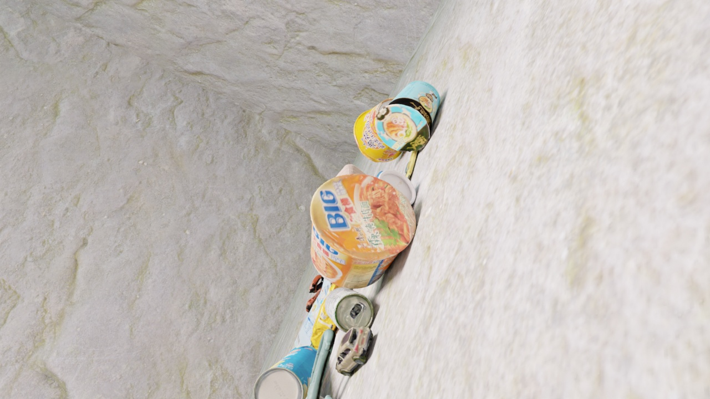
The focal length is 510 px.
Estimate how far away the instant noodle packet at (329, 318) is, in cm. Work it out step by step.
Edge pixels: (342, 287), (315, 347)
Real span ≈ 12.8 cm
Apparent span = √((342 - 315)² + (347 - 287)²) = 66 px
Depth = focal length · real span / apparent span = 510 · 12.8 / 66 = 98.9 cm
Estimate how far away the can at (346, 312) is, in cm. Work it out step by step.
Edge pixels: (325, 309), (373, 309)
Real span ≈ 7.2 cm
Apparent span = 373 - 325 = 48 px
Depth = focal length · real span / apparent span = 510 · 7.2 / 48 = 76.5 cm
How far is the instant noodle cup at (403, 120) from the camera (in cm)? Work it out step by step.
Edge pixels: (410, 82), (410, 151)
Real span ≈ 13.6 cm
Apparent span = 151 - 82 = 69 px
Depth = focal length · real span / apparent span = 510 · 13.6 / 69 = 100.5 cm
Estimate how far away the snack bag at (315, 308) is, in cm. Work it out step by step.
Edge pixels: (329, 281), (304, 346)
Real span ≈ 15.5 cm
Apparent span = √((329 - 304)² + (346 - 281)²) = 70 px
Depth = focal length · real span / apparent span = 510 · 15.5 / 70 = 112.9 cm
